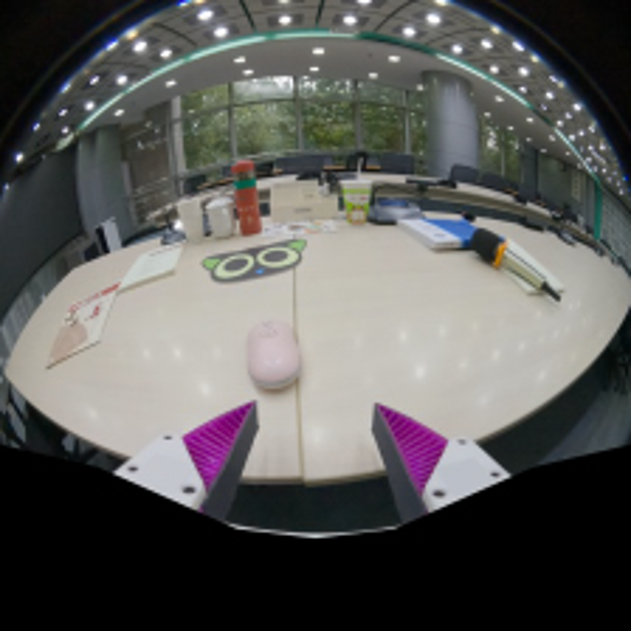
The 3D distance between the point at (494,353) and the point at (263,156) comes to 5.35 meters.
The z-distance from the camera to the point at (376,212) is 0.69 meters.
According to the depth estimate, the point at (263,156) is 4.24 meters from the camera.
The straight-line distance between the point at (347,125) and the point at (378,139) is 0.79 meters.
